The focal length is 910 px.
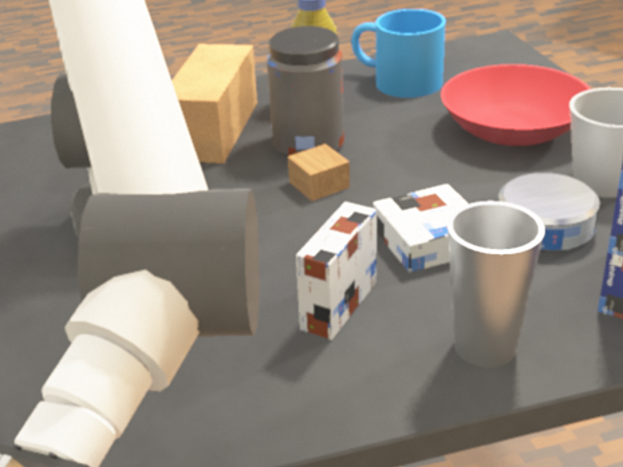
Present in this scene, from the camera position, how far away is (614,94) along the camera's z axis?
2.981ft

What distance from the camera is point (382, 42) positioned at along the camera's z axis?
1.07 metres

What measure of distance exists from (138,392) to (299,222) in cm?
40.6

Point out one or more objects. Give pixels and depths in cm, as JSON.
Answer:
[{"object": "cup", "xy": [600, 139], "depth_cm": 86.0}, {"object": "bowl", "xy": [512, 103], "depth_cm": 105.2}, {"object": "mug", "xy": [406, 54], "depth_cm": 106.5}]

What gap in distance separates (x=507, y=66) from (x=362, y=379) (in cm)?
49.6

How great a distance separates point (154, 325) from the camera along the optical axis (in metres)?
0.50

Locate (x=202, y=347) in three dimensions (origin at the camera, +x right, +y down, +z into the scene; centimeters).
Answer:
(-8.8, 9.2, 73.9)

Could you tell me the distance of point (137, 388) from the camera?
49.6 cm

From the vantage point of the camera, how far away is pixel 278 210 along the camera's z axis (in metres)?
0.90

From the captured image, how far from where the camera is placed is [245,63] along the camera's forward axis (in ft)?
3.40

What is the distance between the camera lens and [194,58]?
40.85 inches

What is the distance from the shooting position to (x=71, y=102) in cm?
78.7

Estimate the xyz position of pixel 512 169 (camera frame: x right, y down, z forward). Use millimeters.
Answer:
(202, -65, 950)

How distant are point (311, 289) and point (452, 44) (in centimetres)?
60.3
